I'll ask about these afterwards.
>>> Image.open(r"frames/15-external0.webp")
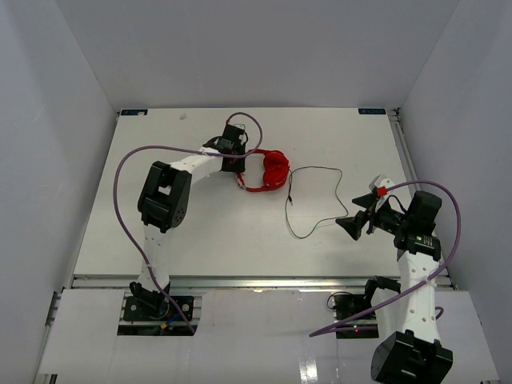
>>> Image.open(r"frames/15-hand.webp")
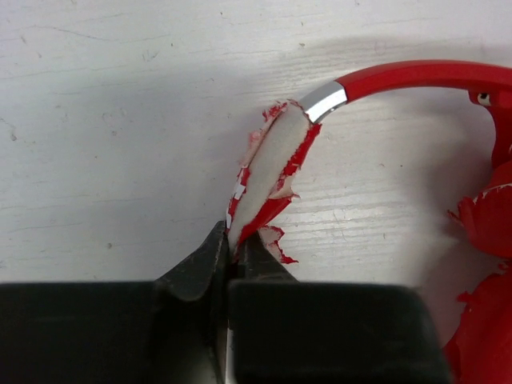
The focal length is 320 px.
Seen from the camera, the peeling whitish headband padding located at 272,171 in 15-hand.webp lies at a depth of 0.11 m.
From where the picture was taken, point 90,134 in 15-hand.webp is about 0.14 m away.
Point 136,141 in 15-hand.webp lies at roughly 0.14 m from the camera.
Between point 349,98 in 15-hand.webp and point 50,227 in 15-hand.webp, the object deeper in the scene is point 50,227 in 15-hand.webp.
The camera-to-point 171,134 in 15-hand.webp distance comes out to 0.14 m.
